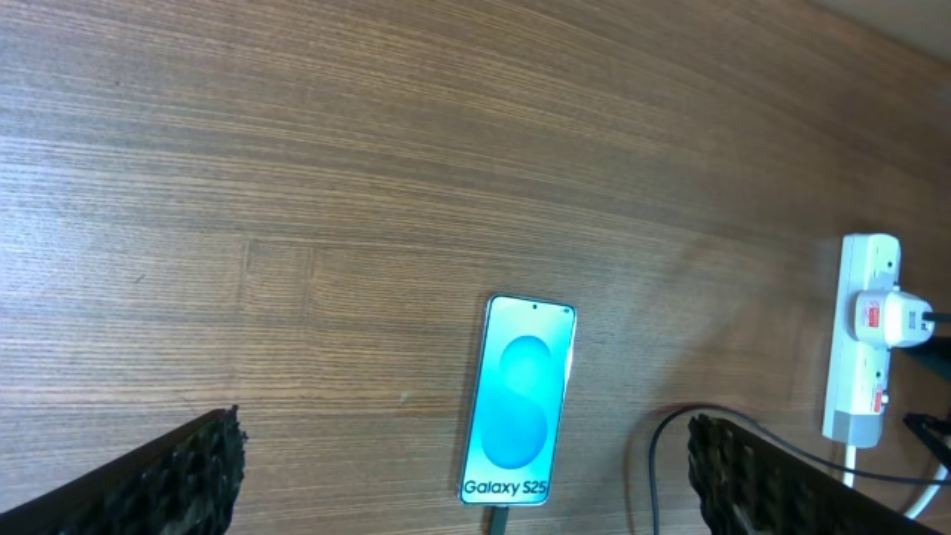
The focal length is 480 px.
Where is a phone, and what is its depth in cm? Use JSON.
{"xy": [529, 324], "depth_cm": 34.3}
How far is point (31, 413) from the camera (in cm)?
24.7
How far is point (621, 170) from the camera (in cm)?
38.1
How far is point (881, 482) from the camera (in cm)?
51.0
